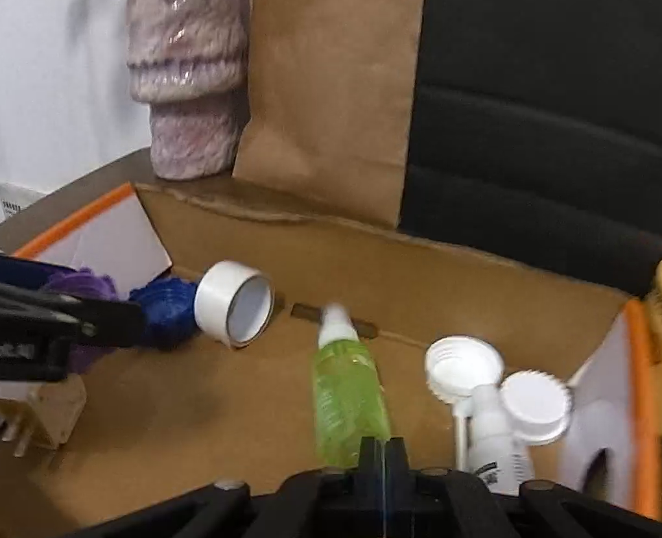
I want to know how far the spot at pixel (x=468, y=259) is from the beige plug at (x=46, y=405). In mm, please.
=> Approximately 229 mm.
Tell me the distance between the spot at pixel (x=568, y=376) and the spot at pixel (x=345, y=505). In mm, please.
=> Somewhere around 201 mm.
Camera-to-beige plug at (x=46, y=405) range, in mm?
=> Around 206 mm.
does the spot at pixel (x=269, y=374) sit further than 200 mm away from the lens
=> yes
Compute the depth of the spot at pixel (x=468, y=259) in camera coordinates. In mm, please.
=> Approximately 242 mm.
